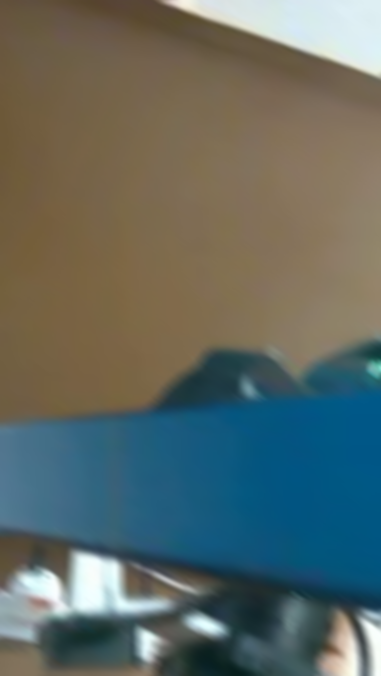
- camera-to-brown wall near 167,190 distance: 104 cm
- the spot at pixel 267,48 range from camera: 107 cm
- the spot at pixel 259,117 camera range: 107 cm
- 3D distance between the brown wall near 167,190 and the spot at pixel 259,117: 17 cm
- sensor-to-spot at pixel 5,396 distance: 99 cm
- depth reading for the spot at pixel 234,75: 107 cm
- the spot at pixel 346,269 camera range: 109 cm
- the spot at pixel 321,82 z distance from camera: 109 cm
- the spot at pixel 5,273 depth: 100 cm
